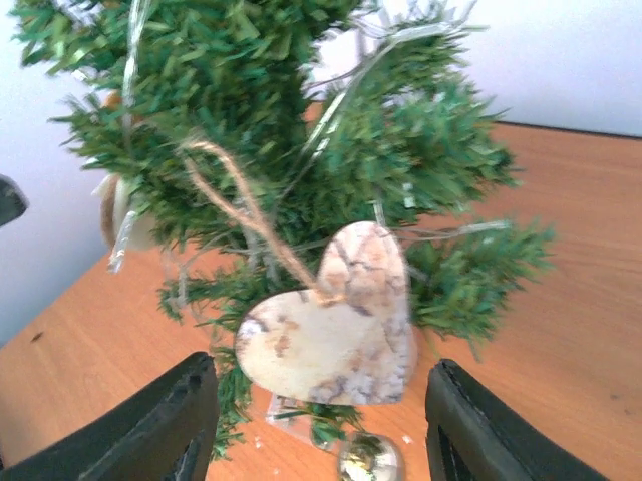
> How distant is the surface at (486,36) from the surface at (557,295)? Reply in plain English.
The distance is about 33.6 centimeters.
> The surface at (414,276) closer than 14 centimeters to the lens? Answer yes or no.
No.
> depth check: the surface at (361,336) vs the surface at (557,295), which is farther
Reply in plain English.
the surface at (557,295)
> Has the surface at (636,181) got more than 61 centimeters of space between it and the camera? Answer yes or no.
No.
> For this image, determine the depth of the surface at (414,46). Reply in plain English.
Approximately 17.6 centimeters.
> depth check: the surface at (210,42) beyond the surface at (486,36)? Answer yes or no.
No.
